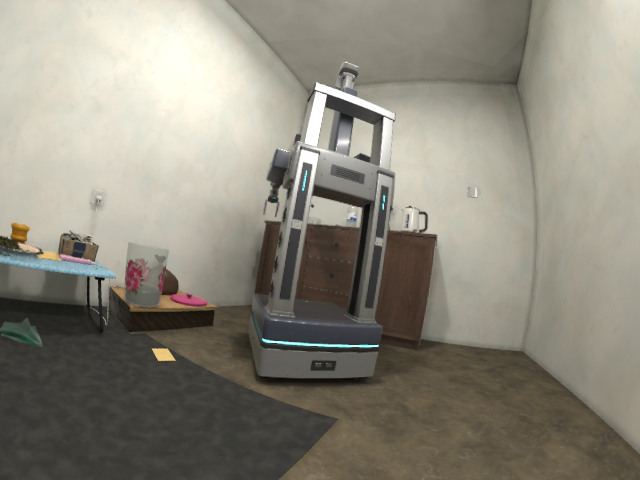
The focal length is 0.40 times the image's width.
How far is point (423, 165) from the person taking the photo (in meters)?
2.064

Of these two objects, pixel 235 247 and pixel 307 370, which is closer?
pixel 307 370

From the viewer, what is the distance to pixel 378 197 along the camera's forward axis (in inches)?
41.21

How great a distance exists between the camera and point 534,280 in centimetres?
150.3

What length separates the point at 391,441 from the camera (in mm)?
535

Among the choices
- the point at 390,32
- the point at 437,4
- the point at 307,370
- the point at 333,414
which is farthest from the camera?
the point at 390,32

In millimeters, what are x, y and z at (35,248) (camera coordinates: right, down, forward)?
(-1168, 35, 575)

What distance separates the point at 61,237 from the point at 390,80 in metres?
3.011

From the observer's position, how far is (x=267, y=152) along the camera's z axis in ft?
7.513

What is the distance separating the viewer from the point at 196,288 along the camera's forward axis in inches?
67.63

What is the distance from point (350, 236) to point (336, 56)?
71.75 inches

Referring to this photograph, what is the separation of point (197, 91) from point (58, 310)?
1.640m

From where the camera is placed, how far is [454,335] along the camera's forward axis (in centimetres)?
173.0

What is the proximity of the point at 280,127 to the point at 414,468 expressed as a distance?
2697 millimetres

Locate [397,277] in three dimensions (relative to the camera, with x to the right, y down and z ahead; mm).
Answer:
(516, 250, 1636)

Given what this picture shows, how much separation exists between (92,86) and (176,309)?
133.4 cm

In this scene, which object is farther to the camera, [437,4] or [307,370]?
[437,4]

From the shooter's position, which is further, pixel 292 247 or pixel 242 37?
pixel 242 37

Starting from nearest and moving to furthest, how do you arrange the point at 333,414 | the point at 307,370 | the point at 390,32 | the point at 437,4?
the point at 333,414, the point at 307,370, the point at 437,4, the point at 390,32

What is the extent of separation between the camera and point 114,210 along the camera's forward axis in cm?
111.4

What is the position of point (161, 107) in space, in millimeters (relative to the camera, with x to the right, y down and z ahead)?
(-1015, -848, 1263)

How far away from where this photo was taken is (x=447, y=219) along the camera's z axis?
75.20 inches

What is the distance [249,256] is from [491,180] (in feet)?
7.288
